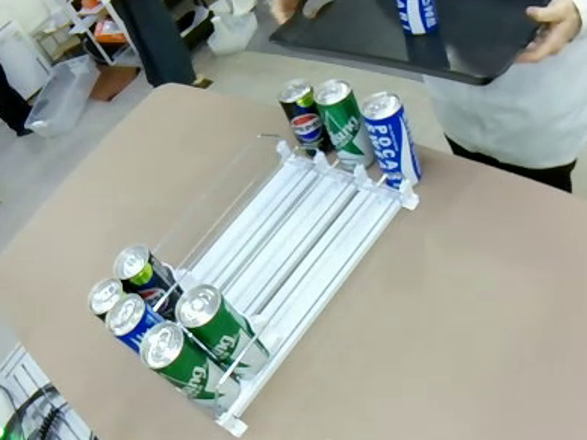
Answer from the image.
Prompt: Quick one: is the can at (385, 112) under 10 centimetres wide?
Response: Yes.

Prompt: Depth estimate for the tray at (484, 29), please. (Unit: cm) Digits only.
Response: 63.1

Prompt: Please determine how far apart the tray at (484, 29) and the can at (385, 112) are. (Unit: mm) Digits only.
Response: 185

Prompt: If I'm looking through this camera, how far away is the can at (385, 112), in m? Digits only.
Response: 0.632

